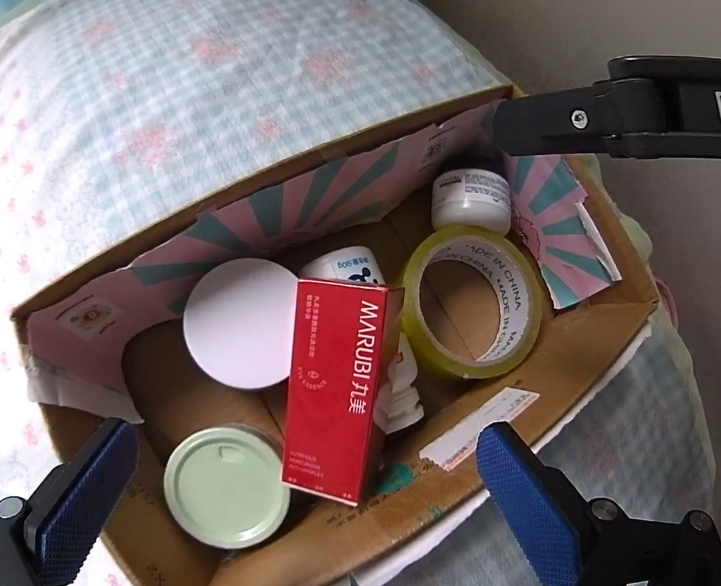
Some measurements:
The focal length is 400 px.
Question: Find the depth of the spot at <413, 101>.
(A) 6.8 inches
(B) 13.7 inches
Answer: B

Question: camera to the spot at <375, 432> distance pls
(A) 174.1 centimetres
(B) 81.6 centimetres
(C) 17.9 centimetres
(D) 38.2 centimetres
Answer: C

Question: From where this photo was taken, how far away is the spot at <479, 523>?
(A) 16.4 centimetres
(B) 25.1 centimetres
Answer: B

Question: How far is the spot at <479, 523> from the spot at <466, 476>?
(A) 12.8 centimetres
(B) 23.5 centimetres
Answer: A

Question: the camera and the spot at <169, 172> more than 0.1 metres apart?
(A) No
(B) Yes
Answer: B

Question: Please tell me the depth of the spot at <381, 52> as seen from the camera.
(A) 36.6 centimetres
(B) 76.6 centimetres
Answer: A

